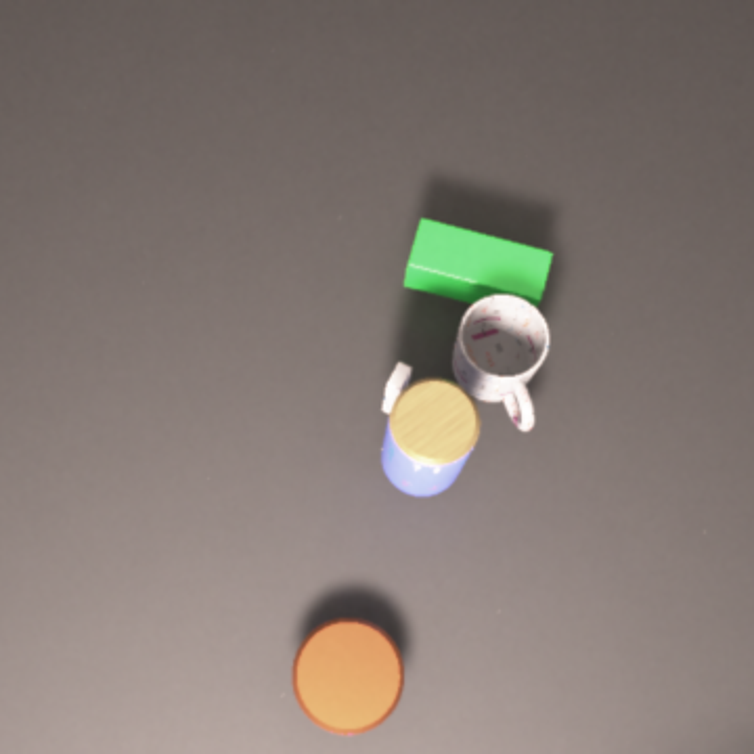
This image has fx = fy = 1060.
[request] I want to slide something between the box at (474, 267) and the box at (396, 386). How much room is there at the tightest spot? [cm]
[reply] ~9 cm
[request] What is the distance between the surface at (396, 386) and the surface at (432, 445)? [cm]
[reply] ~8 cm
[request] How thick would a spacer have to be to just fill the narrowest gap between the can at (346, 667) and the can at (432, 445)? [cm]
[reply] ~11 cm
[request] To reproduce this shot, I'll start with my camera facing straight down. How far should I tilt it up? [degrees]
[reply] ~17°
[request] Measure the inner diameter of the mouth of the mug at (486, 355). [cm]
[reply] ~7 cm
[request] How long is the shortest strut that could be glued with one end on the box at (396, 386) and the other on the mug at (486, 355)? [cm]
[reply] ~4 cm
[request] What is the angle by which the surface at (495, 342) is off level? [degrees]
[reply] ~1°
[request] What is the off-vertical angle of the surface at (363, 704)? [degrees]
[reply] ~90°
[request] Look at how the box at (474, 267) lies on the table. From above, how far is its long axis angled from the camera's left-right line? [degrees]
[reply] ~15°
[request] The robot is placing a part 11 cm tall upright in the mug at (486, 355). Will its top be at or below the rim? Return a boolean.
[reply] false
